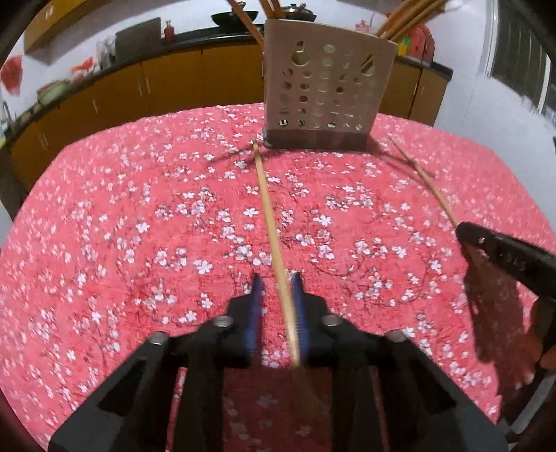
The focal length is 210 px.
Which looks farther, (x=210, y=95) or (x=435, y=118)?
(x=435, y=118)

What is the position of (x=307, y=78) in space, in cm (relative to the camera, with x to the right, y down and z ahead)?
(2.8, -14.0, 16.8)

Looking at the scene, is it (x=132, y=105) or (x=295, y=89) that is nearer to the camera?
(x=295, y=89)

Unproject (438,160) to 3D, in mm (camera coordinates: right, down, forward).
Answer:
(255, -104, 259)

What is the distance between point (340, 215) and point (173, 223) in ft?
0.440

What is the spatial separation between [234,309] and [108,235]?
0.468ft

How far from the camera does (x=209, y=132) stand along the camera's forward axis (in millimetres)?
252

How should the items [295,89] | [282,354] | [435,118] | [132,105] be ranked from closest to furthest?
1. [282,354]
2. [295,89]
3. [132,105]
4. [435,118]

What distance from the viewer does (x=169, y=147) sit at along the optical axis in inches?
9.07

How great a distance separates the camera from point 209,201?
173 mm

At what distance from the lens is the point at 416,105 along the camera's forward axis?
1.276 m

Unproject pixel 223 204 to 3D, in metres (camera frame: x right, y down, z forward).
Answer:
(-0.044, -0.018, 0.171)

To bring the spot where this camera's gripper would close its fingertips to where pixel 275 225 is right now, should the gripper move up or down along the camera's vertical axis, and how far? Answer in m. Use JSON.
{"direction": "up", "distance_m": 0.035}

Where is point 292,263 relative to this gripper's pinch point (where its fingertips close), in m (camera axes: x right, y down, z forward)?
(0.010, -0.010, 0.010)

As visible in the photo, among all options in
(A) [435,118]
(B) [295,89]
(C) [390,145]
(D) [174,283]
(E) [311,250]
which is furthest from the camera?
(A) [435,118]

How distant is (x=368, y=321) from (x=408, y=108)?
185.3 cm

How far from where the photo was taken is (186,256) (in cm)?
13.9

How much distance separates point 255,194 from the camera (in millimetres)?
180

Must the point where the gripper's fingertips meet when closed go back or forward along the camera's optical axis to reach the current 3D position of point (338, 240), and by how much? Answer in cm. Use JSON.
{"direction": "forward", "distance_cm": 2.3}

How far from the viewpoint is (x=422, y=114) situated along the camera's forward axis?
4.424ft

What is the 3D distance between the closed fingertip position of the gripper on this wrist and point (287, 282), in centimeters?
0.7

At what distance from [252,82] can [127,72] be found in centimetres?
79.7

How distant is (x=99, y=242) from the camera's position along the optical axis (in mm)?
139

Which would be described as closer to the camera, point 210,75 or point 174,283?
point 174,283

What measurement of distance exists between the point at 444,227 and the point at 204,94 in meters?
1.342

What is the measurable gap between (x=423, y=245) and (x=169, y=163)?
0.264 m

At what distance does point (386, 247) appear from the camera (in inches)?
5.92
